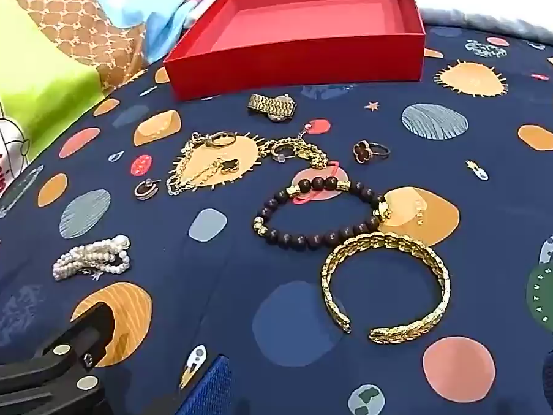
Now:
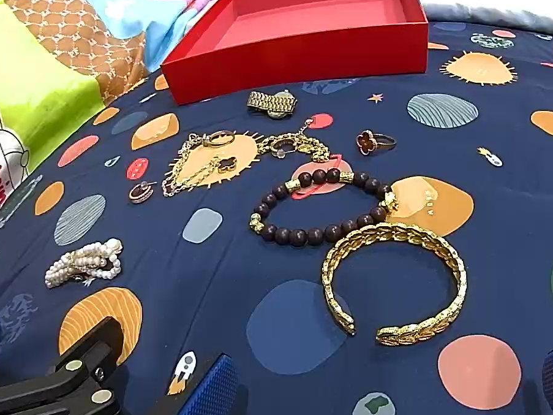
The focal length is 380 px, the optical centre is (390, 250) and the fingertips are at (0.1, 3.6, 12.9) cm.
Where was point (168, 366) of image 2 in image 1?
[180, 358]
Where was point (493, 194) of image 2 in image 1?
[478, 207]
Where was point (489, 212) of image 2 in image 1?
[473, 224]
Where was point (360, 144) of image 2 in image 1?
[356, 153]
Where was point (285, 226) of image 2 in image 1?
[287, 231]
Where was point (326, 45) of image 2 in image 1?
[326, 51]
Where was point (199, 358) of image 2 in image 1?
[208, 352]
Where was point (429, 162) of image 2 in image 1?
[420, 173]
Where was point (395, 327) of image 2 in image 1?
[386, 328]
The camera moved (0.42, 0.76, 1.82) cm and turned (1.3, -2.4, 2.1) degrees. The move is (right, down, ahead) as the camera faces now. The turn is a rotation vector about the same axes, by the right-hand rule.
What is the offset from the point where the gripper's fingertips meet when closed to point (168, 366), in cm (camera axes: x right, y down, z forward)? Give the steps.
Match in image 1: (180, 358)
Lens distortion: too large to triangulate
Depth ≈ 13.0 cm
Right of the camera ≈ -9.0 cm
Down from the camera ≈ 4.7 cm
Offset = (right, down, depth) - fingertips = (-9.0, 4.7, 13.0) - (0.1, 3.6, 12.9) = (-9.1, 1.1, 0.1) cm
Between the fingers? no
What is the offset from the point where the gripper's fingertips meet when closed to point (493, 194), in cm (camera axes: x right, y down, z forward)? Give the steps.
Match in image 1: (478, 207)
Lens distortion: small
Corrected for the turn = (478, 207) rotated by (-1.3, 2.4, -2.1) degrees = (493, 212)
Disparity in y = 212 - 194 = 18 px
Pixels from centre = 212 - 250 = -38 px
Depth = (focal length · move down - pixels from centre · move ahead) / disparity = (380 · 0.76 - (-38) · 1.82) / 18 = (288.8 - (-69.16)) / 18 = 357.96 / 18 = 19.9 cm
Right of the camera ≈ 5.6 cm
Down from the camera ≈ -3.0 cm
Offset = (right, down, depth) - fingertips = (5.6, -3.0, 19.9) - (0.1, 3.6, 12.9) = (5.5, -6.6, 7.0) cm
Between the fingers? no
